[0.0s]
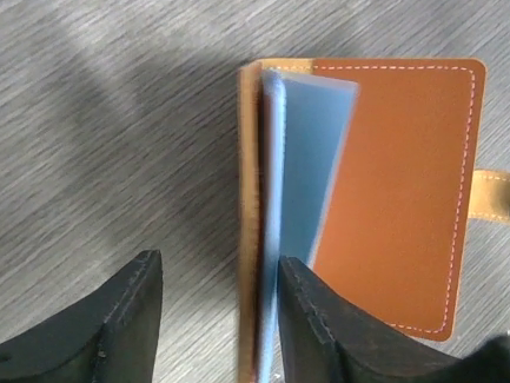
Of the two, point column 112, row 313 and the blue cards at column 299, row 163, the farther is the blue cards at column 299, row 163.
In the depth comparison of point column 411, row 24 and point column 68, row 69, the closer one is point column 68, row 69.
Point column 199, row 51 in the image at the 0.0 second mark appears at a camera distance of 0.179 metres.
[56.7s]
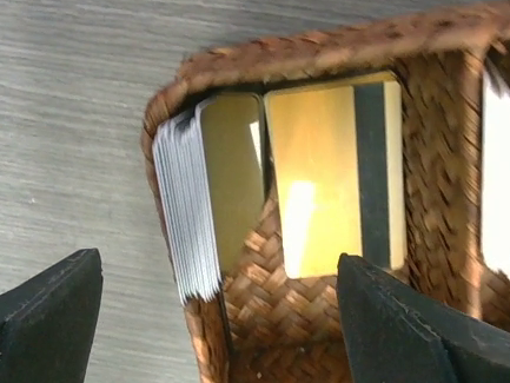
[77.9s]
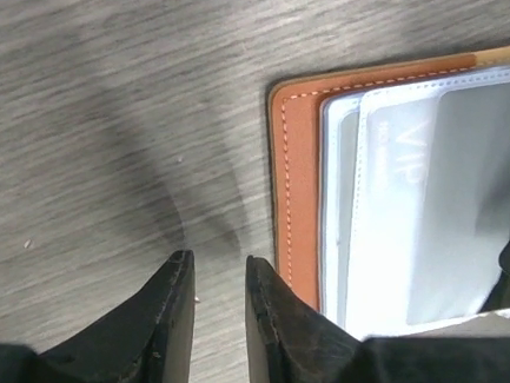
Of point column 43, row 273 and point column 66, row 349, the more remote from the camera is point column 43, row 273.
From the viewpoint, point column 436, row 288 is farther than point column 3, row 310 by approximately 0.028 metres.
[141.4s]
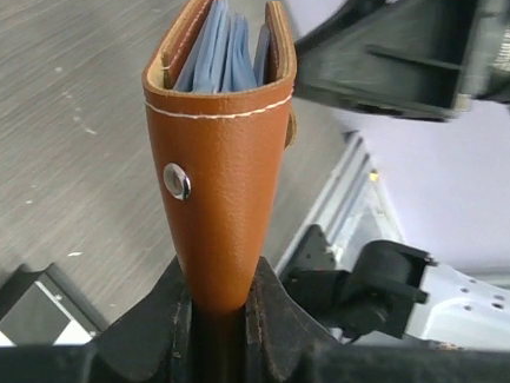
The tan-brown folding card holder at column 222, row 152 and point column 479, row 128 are 0.697 metres apart.
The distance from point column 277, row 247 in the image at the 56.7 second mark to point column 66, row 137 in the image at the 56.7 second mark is 0.109 metres.
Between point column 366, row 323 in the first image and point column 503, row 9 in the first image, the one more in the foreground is point column 366, row 323 in the first image.
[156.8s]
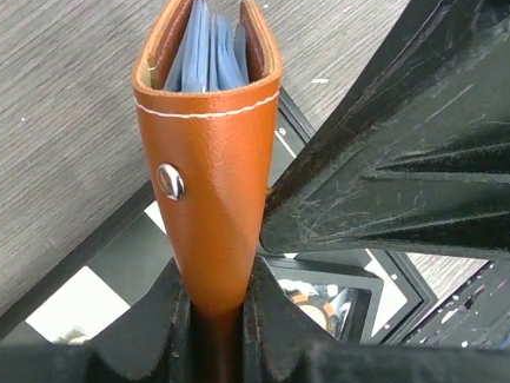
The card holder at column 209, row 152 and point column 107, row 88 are 0.185 metres apart.
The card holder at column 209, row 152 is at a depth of 0.083 metres.
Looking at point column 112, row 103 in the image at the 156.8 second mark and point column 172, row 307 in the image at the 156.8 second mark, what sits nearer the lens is point column 172, row 307 in the image at the 156.8 second mark.
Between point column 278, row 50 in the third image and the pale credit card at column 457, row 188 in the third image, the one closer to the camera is point column 278, row 50 in the third image.
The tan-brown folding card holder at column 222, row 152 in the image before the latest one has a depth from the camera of 0.084 metres.
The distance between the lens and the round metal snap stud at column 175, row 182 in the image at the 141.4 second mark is 0.088 metres.
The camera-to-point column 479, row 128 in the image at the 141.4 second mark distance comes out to 0.705 metres.
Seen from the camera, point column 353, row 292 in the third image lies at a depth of 0.168 metres.
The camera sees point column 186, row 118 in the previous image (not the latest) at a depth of 0.080 metres.
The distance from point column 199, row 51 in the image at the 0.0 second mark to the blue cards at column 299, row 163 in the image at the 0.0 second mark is 0.064 metres.
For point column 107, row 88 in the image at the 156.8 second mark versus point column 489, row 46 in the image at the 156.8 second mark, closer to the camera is point column 489, row 46 in the image at the 156.8 second mark.
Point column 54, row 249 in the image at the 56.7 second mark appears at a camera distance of 0.245 metres.
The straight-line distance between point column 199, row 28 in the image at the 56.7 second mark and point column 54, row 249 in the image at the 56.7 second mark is 0.127 metres.
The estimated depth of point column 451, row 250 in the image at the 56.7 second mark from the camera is 0.180 metres.
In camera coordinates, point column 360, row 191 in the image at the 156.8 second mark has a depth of 0.126 metres.
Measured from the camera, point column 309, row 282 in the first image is 0.116 metres away.
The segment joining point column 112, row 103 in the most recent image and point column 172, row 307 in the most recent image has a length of 0.176 metres.
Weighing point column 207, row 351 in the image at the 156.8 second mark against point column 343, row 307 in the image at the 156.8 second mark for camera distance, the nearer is point column 207, row 351 in the image at the 156.8 second mark.
